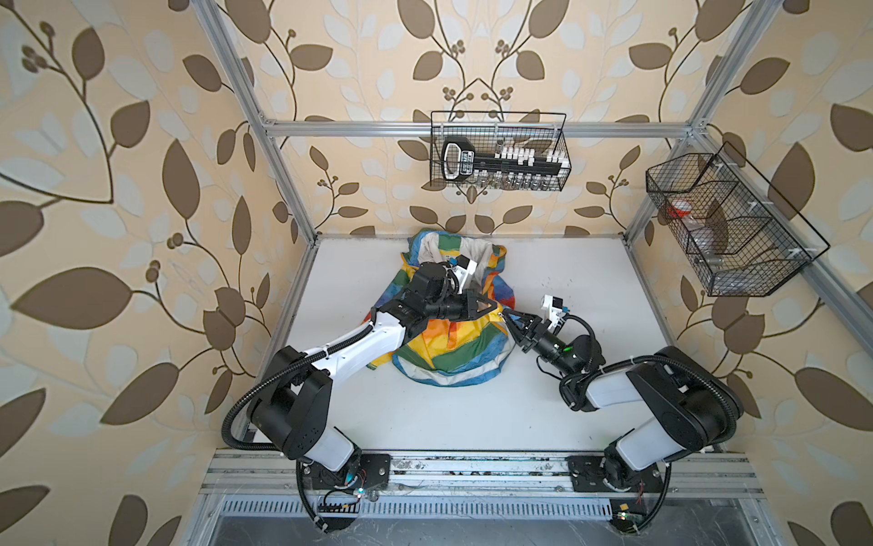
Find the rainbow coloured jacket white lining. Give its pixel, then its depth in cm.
(475, 351), 91.8 cm
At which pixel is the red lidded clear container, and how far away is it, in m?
(681, 208), 0.817 m
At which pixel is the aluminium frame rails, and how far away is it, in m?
(709, 497), 0.761 m
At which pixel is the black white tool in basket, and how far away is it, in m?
(459, 159), 0.844 m
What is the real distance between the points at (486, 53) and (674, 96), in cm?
50.8
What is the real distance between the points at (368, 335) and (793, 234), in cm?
82.6
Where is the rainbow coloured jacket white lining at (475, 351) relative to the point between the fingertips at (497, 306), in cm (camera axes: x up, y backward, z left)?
-13.8, -13.6, 3.9
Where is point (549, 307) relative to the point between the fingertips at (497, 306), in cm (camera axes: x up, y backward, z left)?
-0.4, -0.8, -12.4
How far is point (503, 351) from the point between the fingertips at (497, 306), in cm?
17.8
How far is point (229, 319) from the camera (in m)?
0.830
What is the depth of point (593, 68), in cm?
82.5
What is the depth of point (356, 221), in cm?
121.1
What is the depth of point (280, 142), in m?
0.984
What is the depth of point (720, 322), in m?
0.860
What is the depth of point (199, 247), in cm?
73.2
